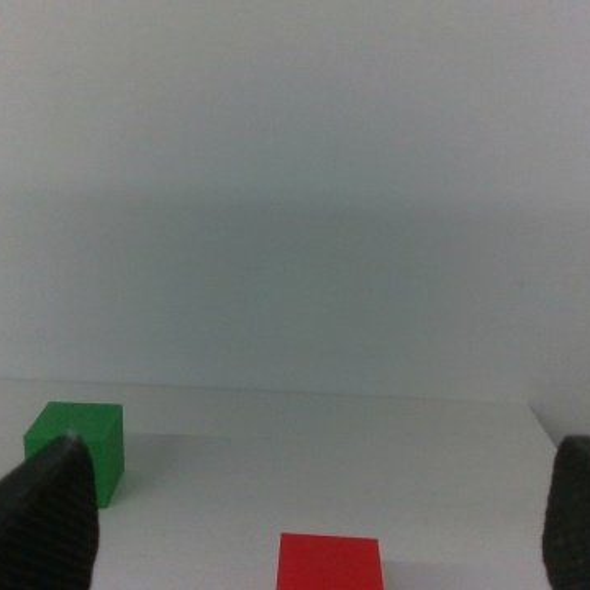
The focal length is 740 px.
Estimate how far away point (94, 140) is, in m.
0.589
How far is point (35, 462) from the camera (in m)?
0.106
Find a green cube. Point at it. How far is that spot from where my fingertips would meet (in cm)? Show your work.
Where the fingertips would meet: at (318, 498), depth ≈ 11.9 cm
Green cube: at (92, 420), depth ≈ 49.4 cm
Ahead = object depth - fingertip depth = 49.4 - 11.9 = 37.5 cm
Right of the fingertips ≈ -12.7 cm
Down from the fingertips ≈ 4.9 cm
Straight-line distance = √(ahead² + right² + down²) = √(37.5² + (-12.7)² + 4.9²) = 39.9 cm
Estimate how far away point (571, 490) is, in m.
0.109
